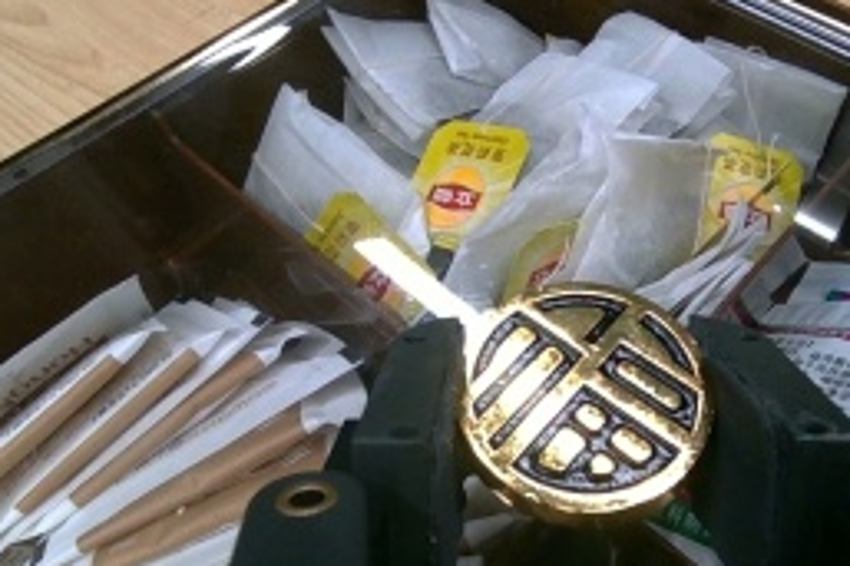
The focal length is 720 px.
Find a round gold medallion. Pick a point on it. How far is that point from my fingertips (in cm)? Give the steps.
Where the fingertips would meet: pixel (567, 376), depth ≈ 11.2 cm
Round gold medallion: pixel (587, 412), depth ≈ 8.9 cm
Ahead = object depth - fingertip depth = 8.9 - 11.2 = -2.3 cm
Right of the fingertips ≈ 0.1 cm
Down from the fingertips ≈ 0.3 cm
Total distance = √(ahead² + right² + down²) = √((-2.3)² + 0.1² + 0.3²) = 2.3 cm
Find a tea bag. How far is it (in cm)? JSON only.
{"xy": [491, 47], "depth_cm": 19.3}
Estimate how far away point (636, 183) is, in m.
0.155
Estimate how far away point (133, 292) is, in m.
0.152
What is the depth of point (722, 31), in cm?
18.8
